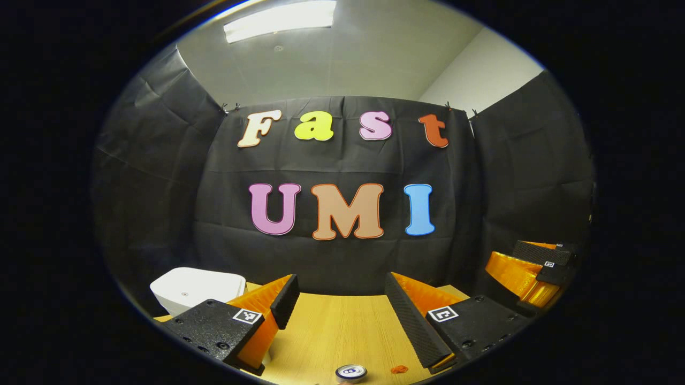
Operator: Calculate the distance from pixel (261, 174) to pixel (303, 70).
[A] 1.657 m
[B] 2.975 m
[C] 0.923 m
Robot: [A] 1.657 m
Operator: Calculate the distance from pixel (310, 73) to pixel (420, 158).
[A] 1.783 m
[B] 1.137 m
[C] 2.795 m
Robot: [A] 1.783 m
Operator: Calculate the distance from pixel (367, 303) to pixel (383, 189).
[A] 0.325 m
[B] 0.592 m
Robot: [B] 0.592 m
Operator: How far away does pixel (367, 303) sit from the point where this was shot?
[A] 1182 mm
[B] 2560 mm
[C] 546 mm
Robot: [C] 546 mm
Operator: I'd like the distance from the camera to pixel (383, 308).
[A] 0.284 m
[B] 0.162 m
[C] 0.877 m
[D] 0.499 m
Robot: [D] 0.499 m
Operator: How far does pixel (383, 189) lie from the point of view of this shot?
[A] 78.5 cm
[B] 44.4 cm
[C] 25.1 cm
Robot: [A] 78.5 cm
